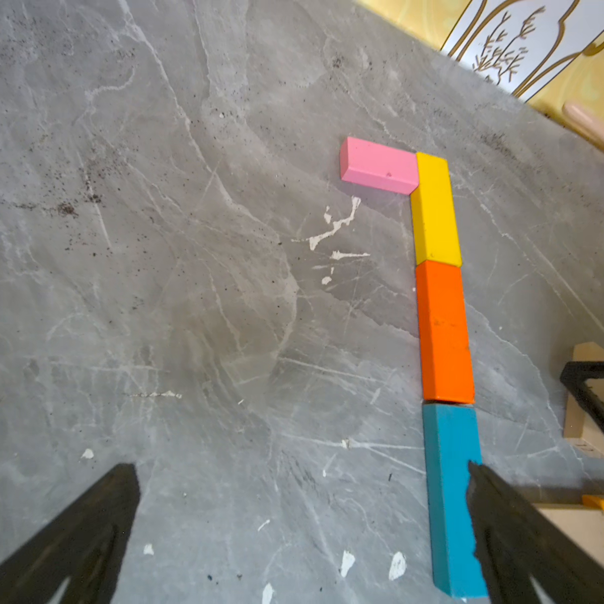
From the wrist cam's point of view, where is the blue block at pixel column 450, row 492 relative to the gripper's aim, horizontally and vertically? Right by 8.7 cm; down by 9.2 cm.
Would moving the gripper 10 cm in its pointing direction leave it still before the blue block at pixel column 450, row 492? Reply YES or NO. NO.
